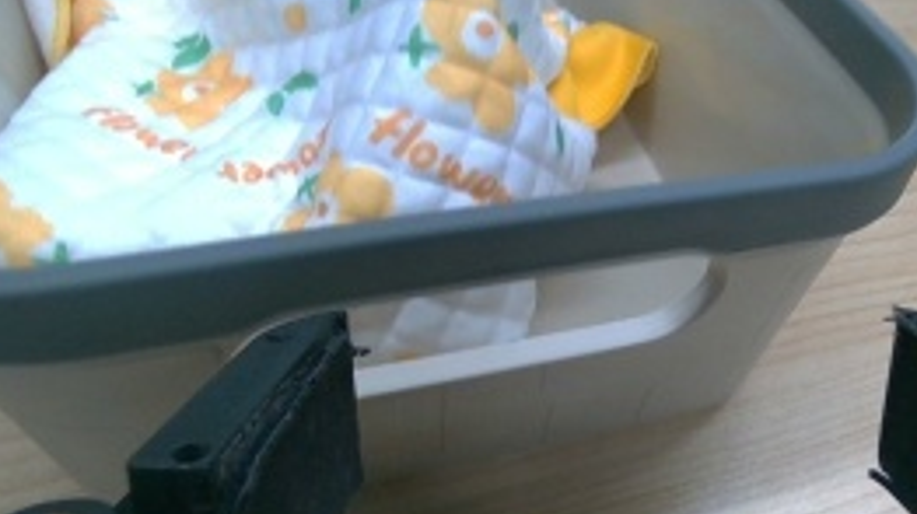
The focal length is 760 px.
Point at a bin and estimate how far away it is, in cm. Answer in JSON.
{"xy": [761, 152], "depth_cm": 20.1}
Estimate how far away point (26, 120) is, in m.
0.17
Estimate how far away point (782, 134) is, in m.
0.19
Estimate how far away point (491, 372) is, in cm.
14.2
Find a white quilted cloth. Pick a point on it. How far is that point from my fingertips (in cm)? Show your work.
Where the fingertips would meet: at (607, 365), depth ≈ 11.4 cm
White quilted cloth: at (299, 89), depth ≈ 17.7 cm
Forward = object depth - fingertip depth = 17.7 - 11.4 = 6.3 cm
Right of the fingertips ≈ -6.7 cm
Down from the fingertips ≈ -6.0 cm
Straight-line distance = √(forward² + right² + down²) = √(6.3² + (-6.7)² + (-6.0)²) = 11.0 cm
